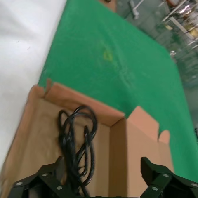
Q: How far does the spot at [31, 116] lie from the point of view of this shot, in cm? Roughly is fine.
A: Maybe 28 centimetres.
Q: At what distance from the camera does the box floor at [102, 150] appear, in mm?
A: 350 millimetres from the camera.
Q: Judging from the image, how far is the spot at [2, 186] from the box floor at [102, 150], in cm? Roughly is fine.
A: 20 centimetres or so.
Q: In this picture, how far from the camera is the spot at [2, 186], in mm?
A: 192 millimetres or so.
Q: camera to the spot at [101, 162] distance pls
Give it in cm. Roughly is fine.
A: Close to 34 centimetres.
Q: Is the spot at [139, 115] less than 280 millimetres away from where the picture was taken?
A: no
